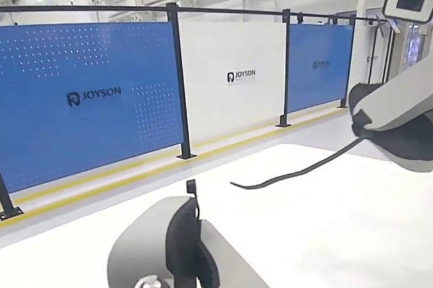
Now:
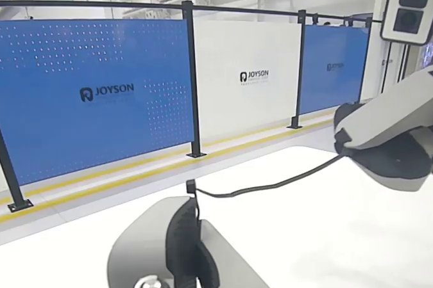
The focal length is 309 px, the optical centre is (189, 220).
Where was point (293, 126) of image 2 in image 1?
[282, 124]
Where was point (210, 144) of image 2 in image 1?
[200, 145]
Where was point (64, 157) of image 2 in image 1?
[53, 162]
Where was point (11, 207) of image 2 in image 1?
[0, 215]
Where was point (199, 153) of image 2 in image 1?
[189, 154]
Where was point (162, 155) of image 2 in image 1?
[152, 158]
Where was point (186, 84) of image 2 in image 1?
[174, 85]
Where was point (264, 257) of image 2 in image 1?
[254, 255]
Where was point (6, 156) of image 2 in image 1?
out of view
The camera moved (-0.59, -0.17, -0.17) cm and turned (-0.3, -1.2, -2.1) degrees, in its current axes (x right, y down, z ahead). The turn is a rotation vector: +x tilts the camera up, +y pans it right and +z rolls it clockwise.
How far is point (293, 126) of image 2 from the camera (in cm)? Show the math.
Same point in image 1: (282, 124)
Lens distortion: small
Without the rotation = (282, 124) rotated by (0.3, 1.2, 2.1) degrees = (293, 125)
Parallax in y = 125 - 126 = -1 px, too small to triangulate
Depth: about 340.0 cm
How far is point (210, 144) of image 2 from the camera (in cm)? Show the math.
Same point in image 1: (200, 145)
Lens distortion: small
Without the rotation = (200, 145) rotated by (0.3, 1.2, 2.1) degrees = (209, 144)
Parallax in x = 209 - 210 = -1 px, too small to triangulate
Depth: about 296.5 cm
